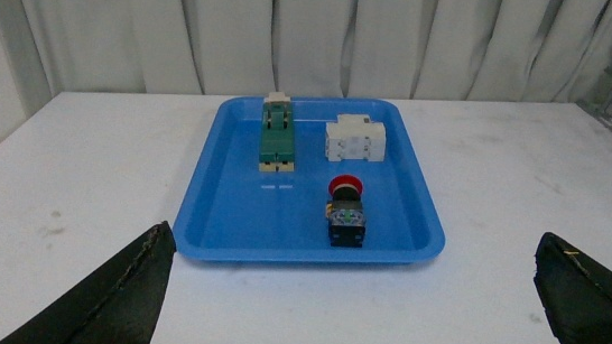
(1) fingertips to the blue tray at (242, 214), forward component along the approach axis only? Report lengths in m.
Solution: 0.308 m
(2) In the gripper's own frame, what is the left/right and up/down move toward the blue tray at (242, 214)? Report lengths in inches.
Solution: Left 3.2 in and down 10.0 in
